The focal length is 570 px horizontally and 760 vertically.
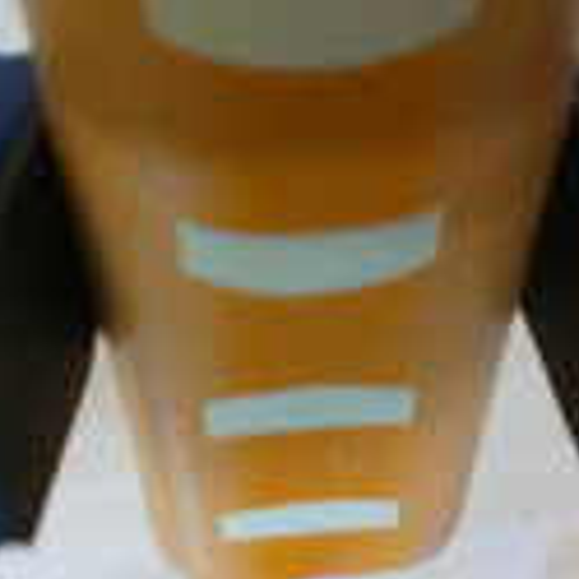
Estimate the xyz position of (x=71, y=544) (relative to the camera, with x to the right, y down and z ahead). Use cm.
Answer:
(-6.5, 5.7, 17.1)

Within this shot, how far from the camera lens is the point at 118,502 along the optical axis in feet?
0.529

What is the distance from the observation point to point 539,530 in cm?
18.8

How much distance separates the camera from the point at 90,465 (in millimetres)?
152

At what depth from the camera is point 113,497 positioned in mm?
160

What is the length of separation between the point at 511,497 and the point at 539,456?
0.017 metres

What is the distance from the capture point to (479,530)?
18.6cm

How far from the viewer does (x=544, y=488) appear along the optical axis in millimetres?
175

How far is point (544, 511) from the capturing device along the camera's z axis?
182 millimetres

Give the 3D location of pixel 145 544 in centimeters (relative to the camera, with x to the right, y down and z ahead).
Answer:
(-4.3, 5.7, 17.4)

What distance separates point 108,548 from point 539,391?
0.128m

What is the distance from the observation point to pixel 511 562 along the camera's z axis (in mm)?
198

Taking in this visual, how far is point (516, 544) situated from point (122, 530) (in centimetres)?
12.6
